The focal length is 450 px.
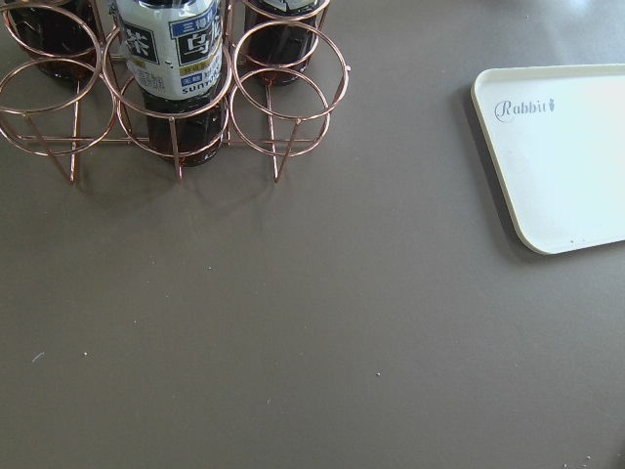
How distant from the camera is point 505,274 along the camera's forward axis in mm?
463

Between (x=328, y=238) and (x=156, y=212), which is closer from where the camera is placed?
(x=156, y=212)

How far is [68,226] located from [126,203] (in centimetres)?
4.9

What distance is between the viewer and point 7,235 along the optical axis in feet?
1.202

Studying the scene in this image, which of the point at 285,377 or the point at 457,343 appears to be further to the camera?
the point at 457,343

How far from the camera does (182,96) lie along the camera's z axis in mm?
313

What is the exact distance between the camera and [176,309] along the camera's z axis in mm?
380

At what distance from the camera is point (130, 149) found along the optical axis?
0.410m

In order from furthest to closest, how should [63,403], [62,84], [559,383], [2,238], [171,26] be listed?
[559,383] → [62,84] → [2,238] → [63,403] → [171,26]

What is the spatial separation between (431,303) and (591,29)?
45.4 centimetres

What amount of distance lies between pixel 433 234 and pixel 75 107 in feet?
1.165

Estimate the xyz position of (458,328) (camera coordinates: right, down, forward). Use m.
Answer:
(0.139, 0.087, 0.434)

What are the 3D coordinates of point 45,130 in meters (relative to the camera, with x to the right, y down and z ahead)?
(-0.234, -0.094, 0.397)

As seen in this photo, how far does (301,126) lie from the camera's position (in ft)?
1.497

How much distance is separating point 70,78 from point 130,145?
0.080m

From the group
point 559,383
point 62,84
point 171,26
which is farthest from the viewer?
point 559,383

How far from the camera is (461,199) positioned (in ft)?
1.560

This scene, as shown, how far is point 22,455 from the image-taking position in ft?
1.074

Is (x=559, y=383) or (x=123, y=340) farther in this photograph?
(x=559, y=383)

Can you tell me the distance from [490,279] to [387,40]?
287mm

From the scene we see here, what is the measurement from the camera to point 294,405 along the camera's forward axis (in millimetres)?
380

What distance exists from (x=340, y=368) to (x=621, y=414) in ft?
0.962

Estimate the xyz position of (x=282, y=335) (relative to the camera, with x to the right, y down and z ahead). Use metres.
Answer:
(-0.026, 0.085, 0.394)
